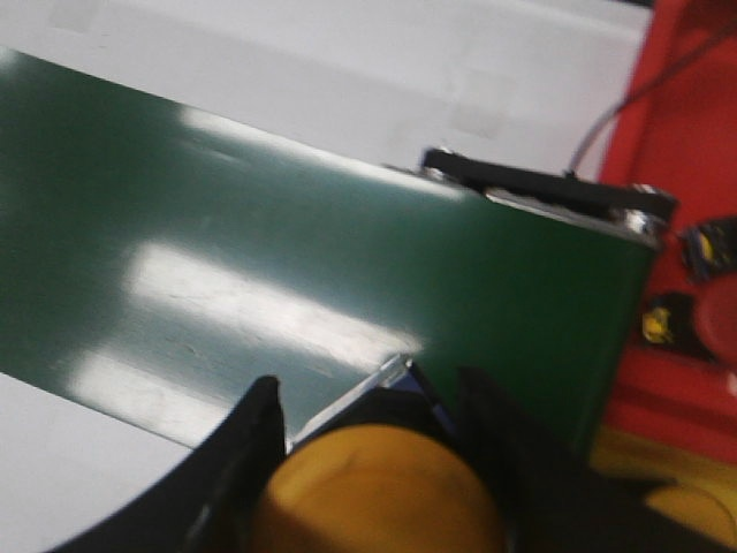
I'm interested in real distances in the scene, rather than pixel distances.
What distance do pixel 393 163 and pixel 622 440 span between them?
0.627 ft

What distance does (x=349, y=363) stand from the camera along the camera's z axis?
0.813 ft

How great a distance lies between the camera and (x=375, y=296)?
25.2 cm

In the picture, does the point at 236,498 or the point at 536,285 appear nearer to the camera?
the point at 236,498

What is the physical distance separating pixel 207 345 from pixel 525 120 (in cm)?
21.9

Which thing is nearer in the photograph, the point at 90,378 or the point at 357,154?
the point at 90,378

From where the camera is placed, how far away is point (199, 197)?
0.268 metres

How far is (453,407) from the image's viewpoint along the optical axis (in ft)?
0.782

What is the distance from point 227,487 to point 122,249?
0.218 metres

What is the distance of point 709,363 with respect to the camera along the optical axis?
0.926 feet

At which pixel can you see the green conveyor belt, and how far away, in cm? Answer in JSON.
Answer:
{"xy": [289, 265], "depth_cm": 25.8}

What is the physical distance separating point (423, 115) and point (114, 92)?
0.556 ft

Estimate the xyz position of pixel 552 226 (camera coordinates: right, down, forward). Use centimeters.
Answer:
(8.2, -1.6, 25.0)

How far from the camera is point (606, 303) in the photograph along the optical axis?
0.242 metres

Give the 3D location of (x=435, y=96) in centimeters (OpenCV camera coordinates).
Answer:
(4.3, -10.1, 34.4)

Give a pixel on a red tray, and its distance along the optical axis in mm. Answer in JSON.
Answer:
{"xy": [691, 173], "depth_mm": 317}

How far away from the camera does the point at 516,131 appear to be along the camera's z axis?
33.4cm

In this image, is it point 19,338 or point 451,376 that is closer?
point 451,376

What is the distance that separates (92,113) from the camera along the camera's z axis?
282 millimetres
